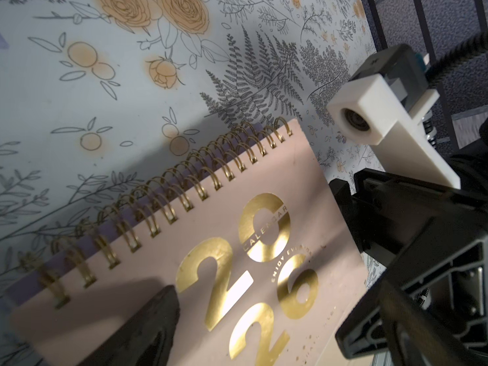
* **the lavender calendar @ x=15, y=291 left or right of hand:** Left
